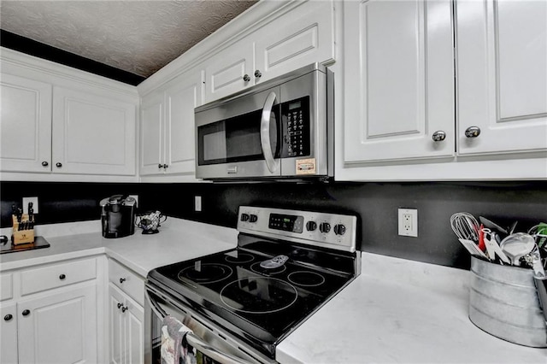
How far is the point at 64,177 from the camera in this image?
1835 mm

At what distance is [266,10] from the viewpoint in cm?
110

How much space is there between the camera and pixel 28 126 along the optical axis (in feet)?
5.49

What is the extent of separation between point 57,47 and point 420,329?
2712 millimetres

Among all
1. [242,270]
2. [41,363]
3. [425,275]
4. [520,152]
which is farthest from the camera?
[41,363]

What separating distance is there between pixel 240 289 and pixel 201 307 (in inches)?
6.4

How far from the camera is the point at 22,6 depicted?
1.43 m

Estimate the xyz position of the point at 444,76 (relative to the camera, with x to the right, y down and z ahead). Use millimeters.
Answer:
(481, -296, 720)

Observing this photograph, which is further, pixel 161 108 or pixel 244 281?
pixel 161 108

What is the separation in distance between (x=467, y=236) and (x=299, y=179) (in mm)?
624

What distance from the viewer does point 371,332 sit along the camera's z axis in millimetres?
703

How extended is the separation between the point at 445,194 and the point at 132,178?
7.19 feet

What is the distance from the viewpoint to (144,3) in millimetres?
1391

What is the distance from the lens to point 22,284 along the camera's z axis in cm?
141

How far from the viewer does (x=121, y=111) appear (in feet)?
6.84

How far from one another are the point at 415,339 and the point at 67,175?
7.35 ft

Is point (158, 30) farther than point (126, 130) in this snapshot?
No

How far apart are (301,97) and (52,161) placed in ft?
5.97

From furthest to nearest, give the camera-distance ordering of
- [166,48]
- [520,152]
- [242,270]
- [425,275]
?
[166,48], [242,270], [425,275], [520,152]

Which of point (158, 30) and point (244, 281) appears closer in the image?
point (244, 281)

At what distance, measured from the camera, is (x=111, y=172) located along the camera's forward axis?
205cm

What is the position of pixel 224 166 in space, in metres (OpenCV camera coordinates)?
(-0.24, -0.08, 1.25)

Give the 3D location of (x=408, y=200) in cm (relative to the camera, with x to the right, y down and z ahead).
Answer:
(55, 8, 105)
